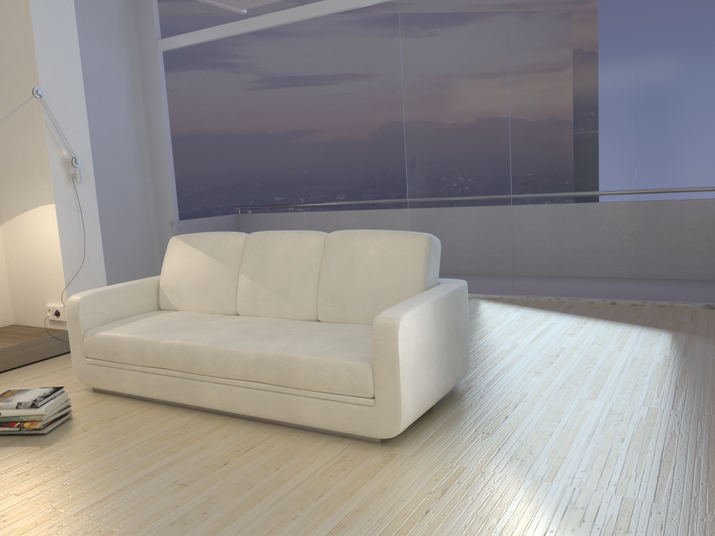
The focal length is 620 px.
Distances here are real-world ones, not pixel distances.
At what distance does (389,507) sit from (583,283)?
359 cm

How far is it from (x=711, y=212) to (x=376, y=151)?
710 centimetres

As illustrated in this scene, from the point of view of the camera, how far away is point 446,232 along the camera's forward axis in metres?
5.72

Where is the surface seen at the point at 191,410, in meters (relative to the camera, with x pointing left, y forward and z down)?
(0.85, 3.19, 0.74)

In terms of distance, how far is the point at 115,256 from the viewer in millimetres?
7101

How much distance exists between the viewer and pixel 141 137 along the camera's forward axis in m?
7.38

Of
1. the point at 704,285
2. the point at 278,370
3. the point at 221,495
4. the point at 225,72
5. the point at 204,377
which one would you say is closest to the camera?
the point at 221,495

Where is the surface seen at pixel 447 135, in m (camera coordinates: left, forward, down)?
(-0.81, 5.58, -1.19)

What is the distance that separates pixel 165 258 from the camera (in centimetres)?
401

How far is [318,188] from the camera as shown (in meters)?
11.0

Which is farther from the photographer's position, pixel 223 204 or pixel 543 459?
pixel 223 204

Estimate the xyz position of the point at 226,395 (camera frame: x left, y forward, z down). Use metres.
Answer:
(0.64, 3.03, 0.62)

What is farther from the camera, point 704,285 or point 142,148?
point 142,148

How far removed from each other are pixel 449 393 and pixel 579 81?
306cm

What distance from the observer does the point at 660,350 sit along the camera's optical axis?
3736 mm

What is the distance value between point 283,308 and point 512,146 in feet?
9.28

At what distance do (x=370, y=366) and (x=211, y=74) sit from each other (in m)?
9.08

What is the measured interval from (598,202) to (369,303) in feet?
8.97

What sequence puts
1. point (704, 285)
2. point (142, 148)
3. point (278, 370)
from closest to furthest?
1. point (278, 370)
2. point (704, 285)
3. point (142, 148)

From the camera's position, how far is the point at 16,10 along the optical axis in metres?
4.29

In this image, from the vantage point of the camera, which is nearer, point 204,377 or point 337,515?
point 337,515

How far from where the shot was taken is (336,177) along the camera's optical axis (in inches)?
436

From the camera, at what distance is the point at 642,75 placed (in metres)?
4.73
